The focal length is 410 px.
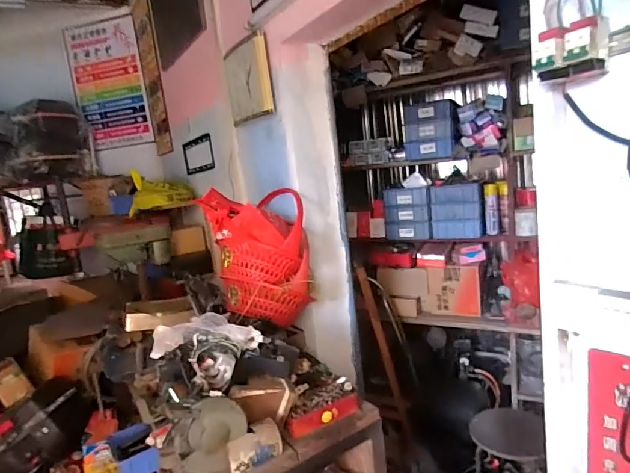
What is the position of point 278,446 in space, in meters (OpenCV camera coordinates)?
(-0.101, 0.574, 1.137)

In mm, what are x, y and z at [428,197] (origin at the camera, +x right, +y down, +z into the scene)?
(595, -204, 2180)

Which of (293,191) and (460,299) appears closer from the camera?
(293,191)

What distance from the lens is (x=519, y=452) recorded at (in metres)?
2.063

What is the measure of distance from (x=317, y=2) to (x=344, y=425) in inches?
52.80

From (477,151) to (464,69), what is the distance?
40.1 cm

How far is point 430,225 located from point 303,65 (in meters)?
1.083

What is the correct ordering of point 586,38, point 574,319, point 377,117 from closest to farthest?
1. point 586,38
2. point 574,319
3. point 377,117

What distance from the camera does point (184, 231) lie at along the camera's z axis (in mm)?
2573

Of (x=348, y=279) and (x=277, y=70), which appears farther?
(x=348, y=279)

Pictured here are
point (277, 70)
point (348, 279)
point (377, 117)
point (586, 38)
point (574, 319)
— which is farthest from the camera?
point (377, 117)

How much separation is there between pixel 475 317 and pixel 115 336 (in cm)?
172.7

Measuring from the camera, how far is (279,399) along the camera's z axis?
48.11 inches

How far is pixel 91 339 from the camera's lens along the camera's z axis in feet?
8.076

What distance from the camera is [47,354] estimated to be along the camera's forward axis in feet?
7.888

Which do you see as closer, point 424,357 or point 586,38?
point 586,38

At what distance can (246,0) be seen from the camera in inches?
69.13

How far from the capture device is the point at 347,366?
70.77 inches

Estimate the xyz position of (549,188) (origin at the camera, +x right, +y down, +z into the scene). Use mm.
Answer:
(454, -93, 805)

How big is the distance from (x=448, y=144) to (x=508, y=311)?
2.926ft

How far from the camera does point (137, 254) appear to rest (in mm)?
2301

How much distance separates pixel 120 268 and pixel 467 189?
1879 millimetres

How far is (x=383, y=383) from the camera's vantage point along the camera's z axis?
7.437 ft
